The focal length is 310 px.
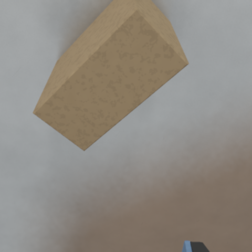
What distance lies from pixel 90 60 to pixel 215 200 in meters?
0.231

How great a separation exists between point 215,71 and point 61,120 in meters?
0.132

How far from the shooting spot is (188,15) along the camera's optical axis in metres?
0.217

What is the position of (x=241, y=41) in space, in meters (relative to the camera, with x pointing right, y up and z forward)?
(0.085, 0.062, 0.228)

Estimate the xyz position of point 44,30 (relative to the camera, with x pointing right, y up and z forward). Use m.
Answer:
(-0.059, 0.070, 0.222)

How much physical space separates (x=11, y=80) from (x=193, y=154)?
0.569 ft

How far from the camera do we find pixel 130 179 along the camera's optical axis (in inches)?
12.02

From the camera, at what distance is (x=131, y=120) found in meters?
0.266

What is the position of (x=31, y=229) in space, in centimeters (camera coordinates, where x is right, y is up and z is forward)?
(-10.9, -11.9, 34.9)

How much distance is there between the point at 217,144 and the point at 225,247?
0.158m

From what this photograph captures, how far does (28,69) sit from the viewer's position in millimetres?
238

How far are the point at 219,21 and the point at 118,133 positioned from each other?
0.121 meters

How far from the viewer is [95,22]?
20.8 cm

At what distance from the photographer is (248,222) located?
34.2cm

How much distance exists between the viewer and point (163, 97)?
0.254 m

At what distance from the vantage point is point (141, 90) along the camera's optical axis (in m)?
0.163

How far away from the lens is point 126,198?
1.052 ft
